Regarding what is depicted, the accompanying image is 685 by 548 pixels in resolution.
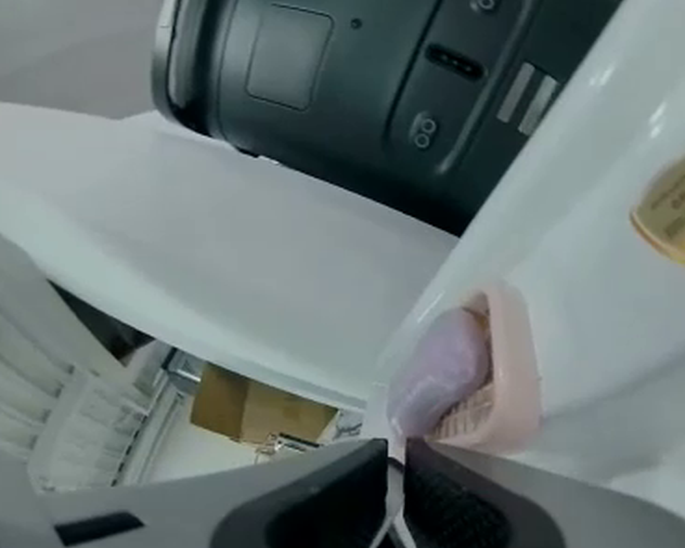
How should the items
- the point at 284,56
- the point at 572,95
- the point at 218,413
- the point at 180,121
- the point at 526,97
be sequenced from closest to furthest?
the point at 572,95, the point at 526,97, the point at 284,56, the point at 180,121, the point at 218,413

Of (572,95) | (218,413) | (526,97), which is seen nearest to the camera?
(572,95)

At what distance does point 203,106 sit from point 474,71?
0.483 metres

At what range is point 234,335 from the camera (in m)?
0.400

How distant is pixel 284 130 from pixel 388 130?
18.5 cm

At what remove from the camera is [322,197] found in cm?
43.7

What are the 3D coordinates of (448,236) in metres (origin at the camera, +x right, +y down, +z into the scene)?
(0.174, -0.065, 0.444)

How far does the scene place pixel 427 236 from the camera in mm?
432

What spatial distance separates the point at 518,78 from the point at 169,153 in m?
0.564

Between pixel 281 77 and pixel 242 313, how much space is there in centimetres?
38.2

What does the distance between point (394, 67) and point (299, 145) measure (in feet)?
0.679

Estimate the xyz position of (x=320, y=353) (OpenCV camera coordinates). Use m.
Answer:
(-0.033, 0.109, 0.378)

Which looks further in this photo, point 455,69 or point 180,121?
point 180,121

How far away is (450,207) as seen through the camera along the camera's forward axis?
47.5 centimetres

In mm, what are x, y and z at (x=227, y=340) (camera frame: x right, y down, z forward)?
(-177, 97, 415)

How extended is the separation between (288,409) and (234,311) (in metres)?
1.154

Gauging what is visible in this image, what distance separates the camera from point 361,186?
510 millimetres

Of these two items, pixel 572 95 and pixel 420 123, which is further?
pixel 420 123

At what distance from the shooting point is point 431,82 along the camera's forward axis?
1.226ft

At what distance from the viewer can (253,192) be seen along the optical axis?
0.415 m

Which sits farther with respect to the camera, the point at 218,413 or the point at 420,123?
the point at 218,413

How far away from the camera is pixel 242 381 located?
1.360 meters

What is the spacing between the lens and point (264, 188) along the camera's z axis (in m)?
0.425
